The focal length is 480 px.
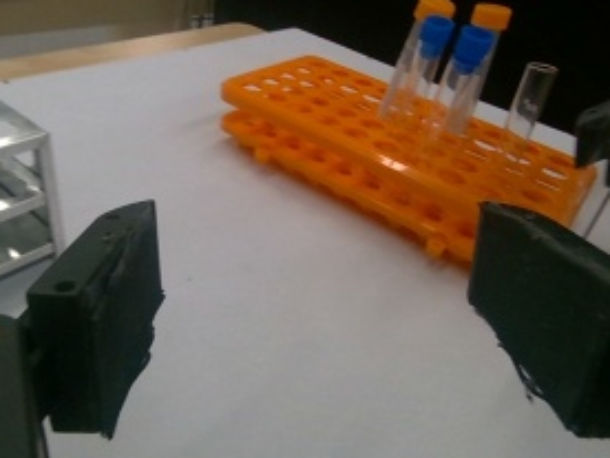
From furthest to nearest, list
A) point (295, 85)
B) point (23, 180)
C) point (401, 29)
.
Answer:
1. point (401, 29)
2. point (295, 85)
3. point (23, 180)

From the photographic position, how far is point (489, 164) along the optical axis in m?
0.316

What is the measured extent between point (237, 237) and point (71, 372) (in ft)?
0.721

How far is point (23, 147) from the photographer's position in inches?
7.75

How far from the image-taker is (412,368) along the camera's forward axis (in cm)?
23.6

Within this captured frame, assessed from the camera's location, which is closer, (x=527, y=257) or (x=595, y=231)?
(x=527, y=257)

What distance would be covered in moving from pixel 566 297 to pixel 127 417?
16.8 cm

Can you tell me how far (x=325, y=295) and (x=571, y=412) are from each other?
0.618ft

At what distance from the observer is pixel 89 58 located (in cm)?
51.5

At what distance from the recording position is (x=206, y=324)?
0.761ft

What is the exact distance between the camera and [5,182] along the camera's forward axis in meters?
0.217

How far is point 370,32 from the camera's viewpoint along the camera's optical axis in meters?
1.306

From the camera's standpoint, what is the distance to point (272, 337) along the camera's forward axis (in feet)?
0.767

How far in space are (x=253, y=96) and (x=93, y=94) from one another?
0.164 m

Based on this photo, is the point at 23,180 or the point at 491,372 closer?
the point at 23,180

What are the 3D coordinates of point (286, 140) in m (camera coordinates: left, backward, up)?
(0.014, -0.351, 0.065)

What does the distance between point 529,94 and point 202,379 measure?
8.82 inches

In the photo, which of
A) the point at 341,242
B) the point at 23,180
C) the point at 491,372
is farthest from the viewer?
the point at 341,242

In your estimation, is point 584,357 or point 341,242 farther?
point 341,242

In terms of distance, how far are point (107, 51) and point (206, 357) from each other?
1.497 ft

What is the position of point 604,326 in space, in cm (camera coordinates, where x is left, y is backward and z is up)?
(-4.3, -7.3, -1.4)

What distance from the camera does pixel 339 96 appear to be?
0.371 meters

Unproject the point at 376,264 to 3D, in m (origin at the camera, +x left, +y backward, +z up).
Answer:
(-0.042, -0.294, -0.021)
